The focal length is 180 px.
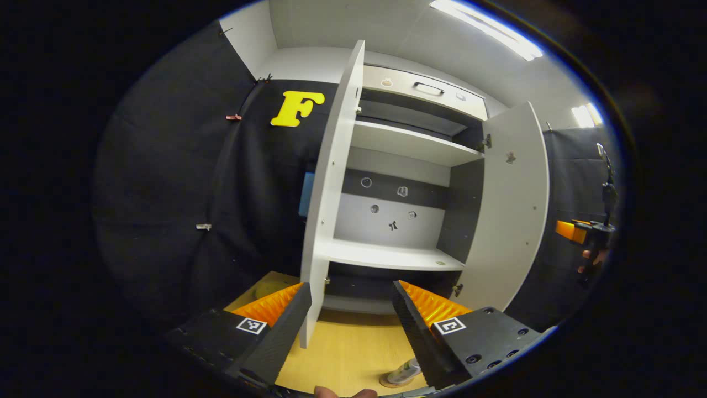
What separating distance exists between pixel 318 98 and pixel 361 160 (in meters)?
0.613

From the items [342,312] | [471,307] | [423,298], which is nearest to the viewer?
[423,298]

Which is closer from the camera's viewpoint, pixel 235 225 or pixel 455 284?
pixel 455 284

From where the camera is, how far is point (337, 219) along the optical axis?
77.0 cm

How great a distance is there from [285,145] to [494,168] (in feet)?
3.256

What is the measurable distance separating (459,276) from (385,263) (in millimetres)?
298

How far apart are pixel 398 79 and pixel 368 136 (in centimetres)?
28.6

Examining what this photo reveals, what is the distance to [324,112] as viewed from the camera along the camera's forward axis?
3.051ft

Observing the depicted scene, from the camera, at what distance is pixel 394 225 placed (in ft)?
2.533

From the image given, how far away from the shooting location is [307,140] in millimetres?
920

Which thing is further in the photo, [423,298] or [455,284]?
[455,284]

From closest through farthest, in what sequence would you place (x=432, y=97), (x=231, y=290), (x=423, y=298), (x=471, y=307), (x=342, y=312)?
1. (x=423, y=298)
2. (x=471, y=307)
3. (x=432, y=97)
4. (x=342, y=312)
5. (x=231, y=290)

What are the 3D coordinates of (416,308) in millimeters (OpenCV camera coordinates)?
(42, 81, 92)

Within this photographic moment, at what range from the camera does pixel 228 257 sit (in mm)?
815

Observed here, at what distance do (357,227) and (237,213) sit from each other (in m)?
0.677

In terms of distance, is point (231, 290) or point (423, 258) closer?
point (423, 258)

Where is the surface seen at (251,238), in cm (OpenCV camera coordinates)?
(-58.0, 24.4, 87.3)

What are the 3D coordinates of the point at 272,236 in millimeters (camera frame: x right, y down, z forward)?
(-451, 225, 902)

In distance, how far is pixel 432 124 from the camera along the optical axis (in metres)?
0.666

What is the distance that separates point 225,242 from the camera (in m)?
0.808

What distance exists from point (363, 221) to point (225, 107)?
3.381 feet

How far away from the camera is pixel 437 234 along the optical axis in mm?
773

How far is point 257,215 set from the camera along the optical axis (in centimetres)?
87.9
